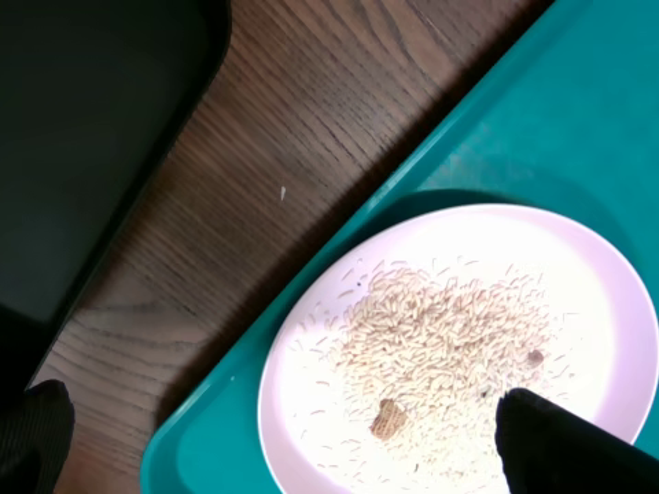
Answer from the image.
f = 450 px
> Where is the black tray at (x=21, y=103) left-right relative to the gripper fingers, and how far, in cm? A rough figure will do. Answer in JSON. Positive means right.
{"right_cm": -10}
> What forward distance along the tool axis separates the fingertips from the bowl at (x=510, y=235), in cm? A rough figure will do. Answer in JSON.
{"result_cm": 10}
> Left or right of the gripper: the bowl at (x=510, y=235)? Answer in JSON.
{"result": "right"}
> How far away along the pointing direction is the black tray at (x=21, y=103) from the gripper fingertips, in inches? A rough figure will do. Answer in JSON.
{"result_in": 4}
